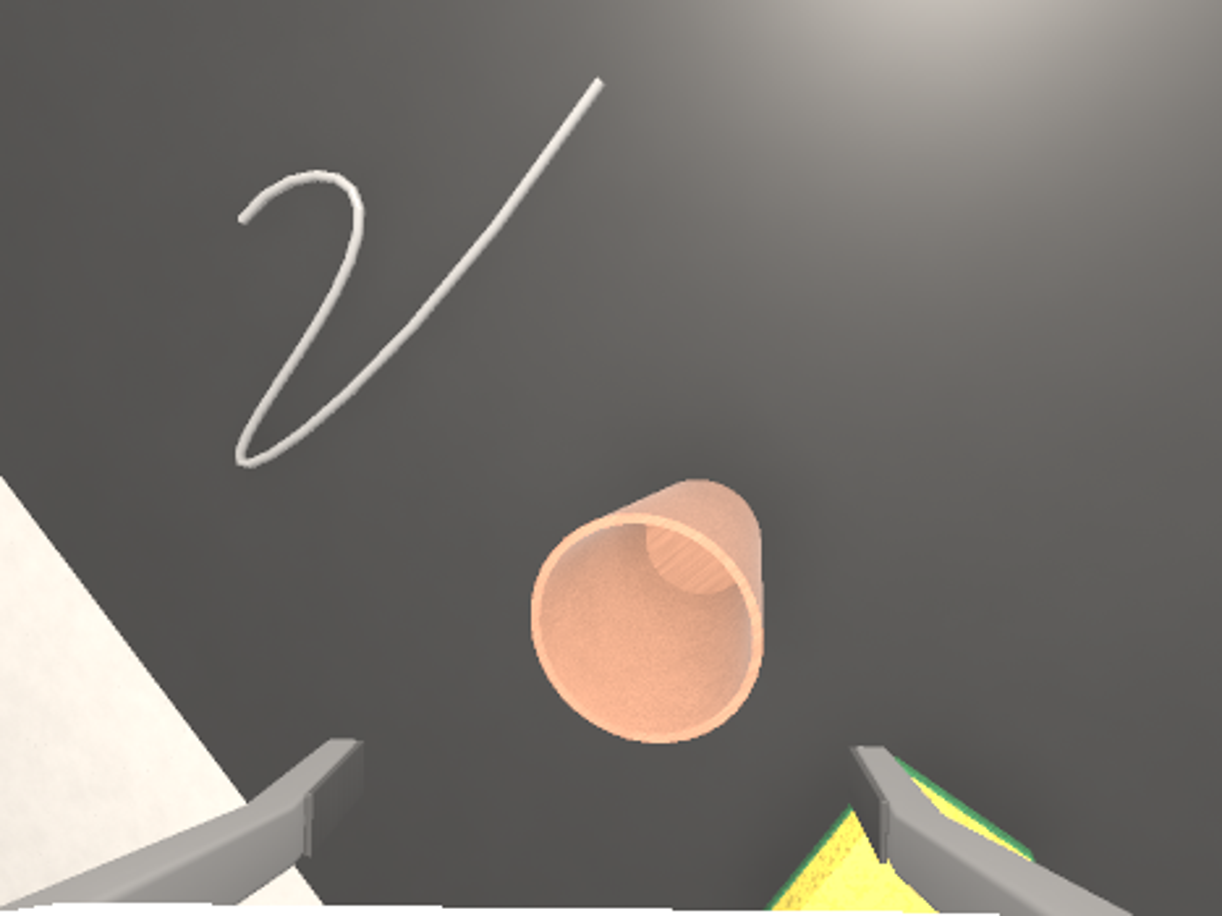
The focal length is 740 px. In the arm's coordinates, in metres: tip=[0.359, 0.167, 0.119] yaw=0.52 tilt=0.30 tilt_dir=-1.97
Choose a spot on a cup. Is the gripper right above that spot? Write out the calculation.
Cup: at (655, 613)
Spot straight below the gripper: (735, 521)
Gap right in the image ~ -0.028 m
Gap up in the image ~ -0.032 m
Image right, in the arm's axes = (cos(yaw), sin(yaw)) = (cos(0.52), sin(0.52)) = (0.868, 0.497)
Image up, in the arm's axes = (-sin(yaw), cos(yaw)) = (-0.497, 0.868)
Move = gap right * image right + gap up * image up = -0.028 * (0.868, 0.497) + (-0.032) * (-0.497, 0.868) = (-0.008, -0.042) m
Goal = tip + move = (0.359, 0.167) + (-0.008, -0.042) = (0.351, 0.125) m
Length of the move = sqrt((-0.008)**2 + (-0.042)**2) = 0.043 m
Lined up (within 0.02 m)? 0.043 >= 0.02, so no
